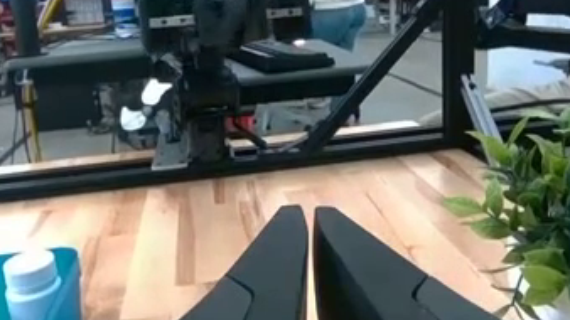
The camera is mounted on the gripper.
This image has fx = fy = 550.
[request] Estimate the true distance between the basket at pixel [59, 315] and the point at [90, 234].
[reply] Just about 0.250 m.
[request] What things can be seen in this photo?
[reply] A white bottle in a blue-teal container, a leafy green plant, dark gripper fingers, a wooden tabletop, a black frame with equipment behind it, and part of a person in the background.
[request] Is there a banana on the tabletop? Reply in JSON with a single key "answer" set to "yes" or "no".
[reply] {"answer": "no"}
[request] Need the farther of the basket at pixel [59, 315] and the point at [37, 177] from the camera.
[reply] Farther: the point at [37, 177]
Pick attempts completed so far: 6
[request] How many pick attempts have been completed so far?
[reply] So far, 6 pick attempts have been completed.
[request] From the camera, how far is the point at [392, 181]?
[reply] The depth is 0.722 m.
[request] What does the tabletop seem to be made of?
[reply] It seems to be made of wood.
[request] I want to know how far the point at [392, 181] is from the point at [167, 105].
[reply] approx 0.334 m
